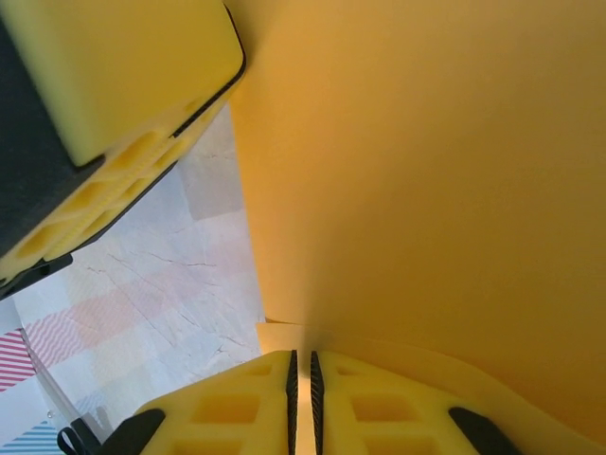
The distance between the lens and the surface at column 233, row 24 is 0.074 metres.
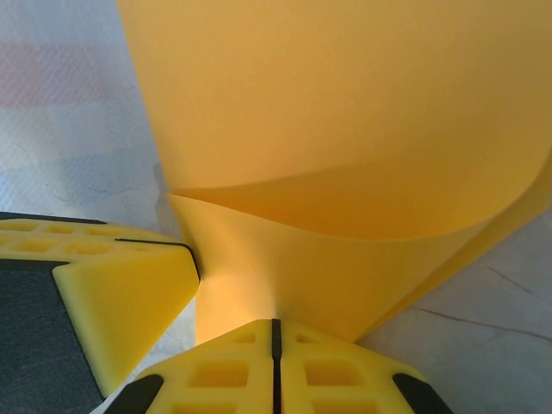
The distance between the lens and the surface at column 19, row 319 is 0.073 metres.
